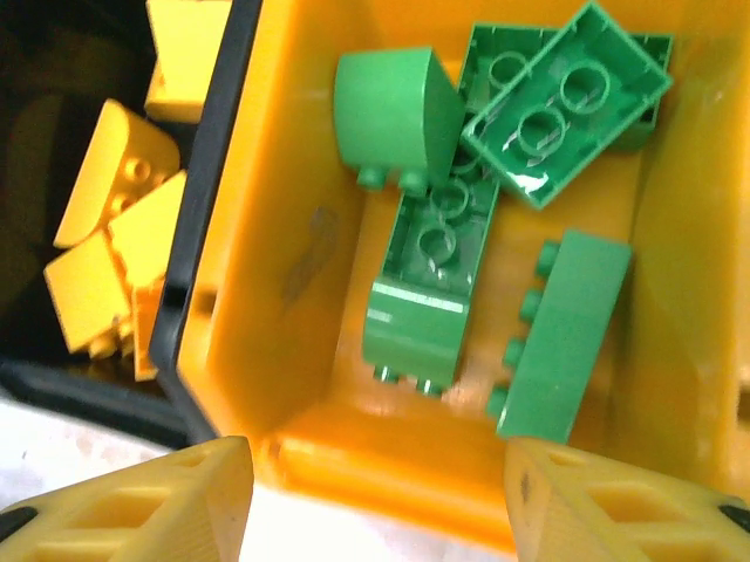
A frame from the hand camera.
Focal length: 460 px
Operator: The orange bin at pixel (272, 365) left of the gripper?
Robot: Yes
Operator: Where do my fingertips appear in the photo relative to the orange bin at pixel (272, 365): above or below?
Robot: Below
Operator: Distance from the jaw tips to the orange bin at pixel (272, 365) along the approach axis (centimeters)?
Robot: About 4.2 centimeters
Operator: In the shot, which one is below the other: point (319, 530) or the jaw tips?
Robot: Point (319, 530)
